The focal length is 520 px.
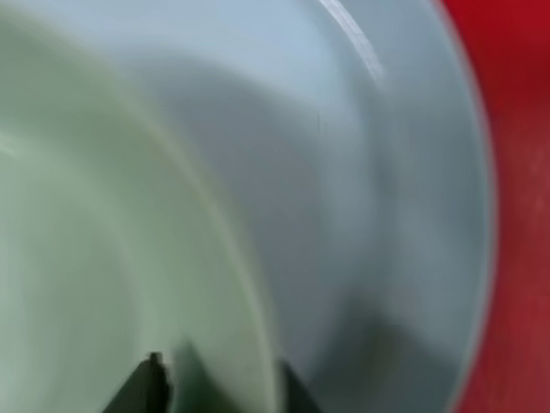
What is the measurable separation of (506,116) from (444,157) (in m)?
0.023

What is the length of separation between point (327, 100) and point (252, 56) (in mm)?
22

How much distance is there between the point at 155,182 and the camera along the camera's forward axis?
4.74 inches

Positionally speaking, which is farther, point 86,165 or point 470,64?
point 470,64

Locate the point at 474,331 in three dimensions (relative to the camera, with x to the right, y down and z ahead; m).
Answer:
(0.049, 0.031, 0.133)

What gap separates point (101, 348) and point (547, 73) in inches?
5.40

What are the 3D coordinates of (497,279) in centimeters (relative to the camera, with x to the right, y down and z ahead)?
(5.5, 1.8, 13.6)

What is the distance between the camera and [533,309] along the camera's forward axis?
13.7 centimetres

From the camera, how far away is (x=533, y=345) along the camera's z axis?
0.135 m

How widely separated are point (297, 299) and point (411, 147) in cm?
4.7

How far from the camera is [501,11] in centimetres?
14.6

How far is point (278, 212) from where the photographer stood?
0.125m

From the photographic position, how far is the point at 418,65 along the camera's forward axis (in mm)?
135

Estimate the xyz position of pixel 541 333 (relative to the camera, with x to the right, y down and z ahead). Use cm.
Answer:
(6.6, 3.2, 13.6)

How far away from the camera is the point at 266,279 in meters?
0.123

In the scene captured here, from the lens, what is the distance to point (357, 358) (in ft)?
0.409

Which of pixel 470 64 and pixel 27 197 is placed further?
pixel 470 64

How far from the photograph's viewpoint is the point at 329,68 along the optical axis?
0.428 ft

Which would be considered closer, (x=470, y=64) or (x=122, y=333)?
(x=122, y=333)

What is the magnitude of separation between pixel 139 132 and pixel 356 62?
5.7 centimetres

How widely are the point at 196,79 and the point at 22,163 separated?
4.8 cm
